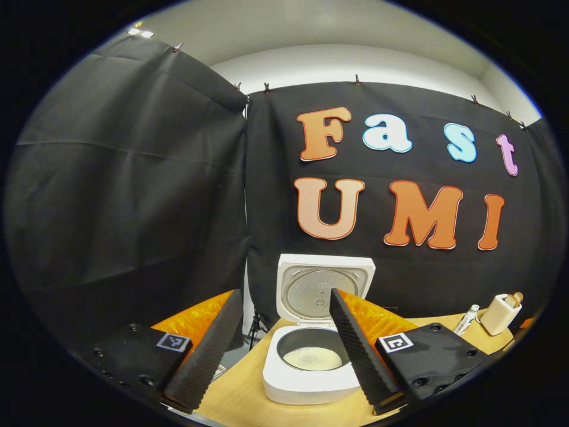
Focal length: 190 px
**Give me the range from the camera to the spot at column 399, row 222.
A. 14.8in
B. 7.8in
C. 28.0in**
C. 28.0in

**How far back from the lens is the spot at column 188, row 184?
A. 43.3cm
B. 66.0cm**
B. 66.0cm

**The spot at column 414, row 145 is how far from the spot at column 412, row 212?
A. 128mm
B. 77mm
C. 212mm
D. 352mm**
D. 352mm

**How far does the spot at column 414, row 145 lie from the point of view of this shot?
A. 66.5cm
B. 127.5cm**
A. 66.5cm

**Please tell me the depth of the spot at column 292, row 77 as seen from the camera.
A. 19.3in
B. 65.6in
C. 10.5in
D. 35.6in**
D. 35.6in

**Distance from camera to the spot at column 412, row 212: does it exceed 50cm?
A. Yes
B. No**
A. Yes

